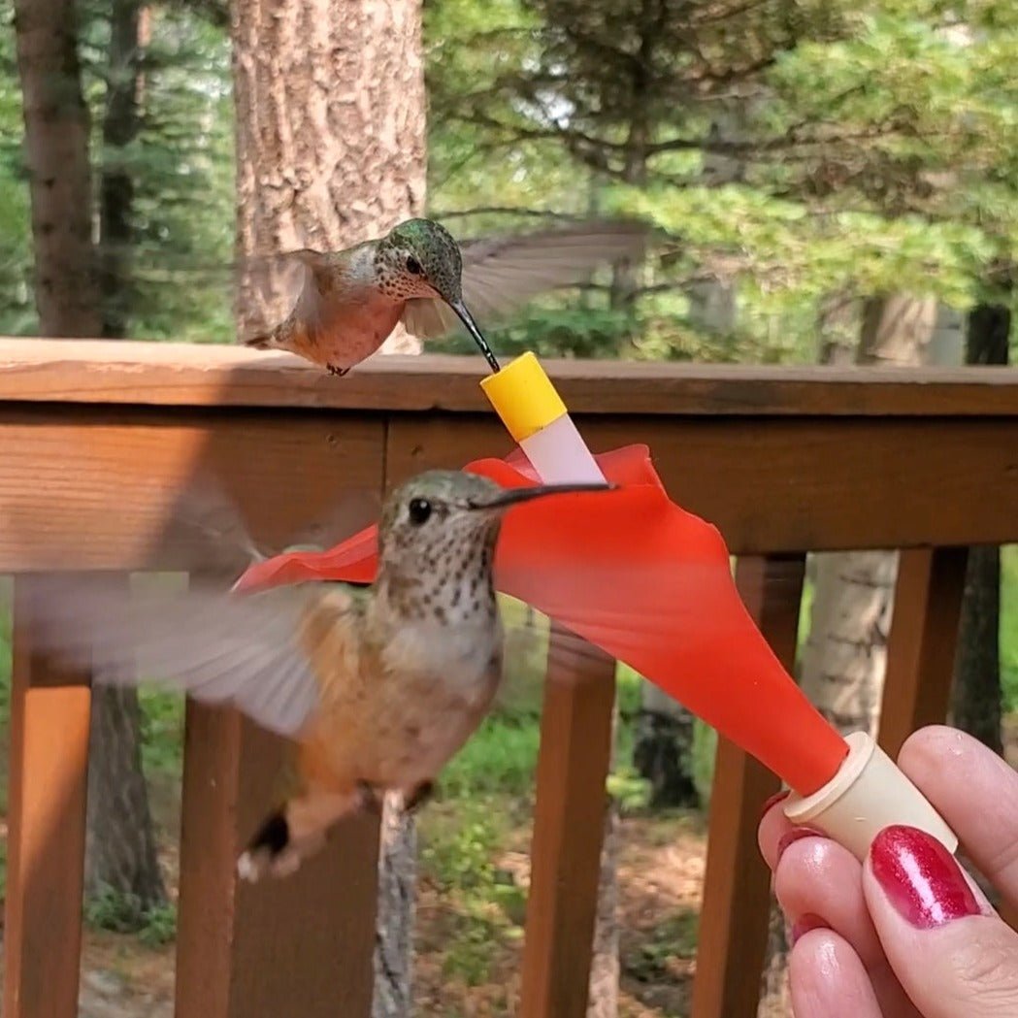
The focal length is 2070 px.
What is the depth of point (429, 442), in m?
0.466
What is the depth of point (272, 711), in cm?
35.0
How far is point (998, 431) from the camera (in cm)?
53.2
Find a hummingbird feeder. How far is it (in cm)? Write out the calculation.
Pixel: (651, 607)
Endpoints: (469, 465), (957, 842)
Size in pixels = sqrt((957 - 469)^2 + (842 - 465)^2) = 617 px
True size ≈ 9.7 cm
Depth = focal length * true size / size in pixels = 2070 * 9.7 / 617 = 32.5 cm
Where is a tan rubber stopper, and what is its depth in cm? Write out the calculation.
Pixel: (868, 802)
Endpoints: (792, 793), (938, 813)
Size in pixels = sqrt((938 - 792)^2 + (813 - 793)^2) = 147 px
True size ≈ 2.6 cm
Depth = focal length * true size / size in pixels = 2070 * 2.6 / 147 = 36.6 cm
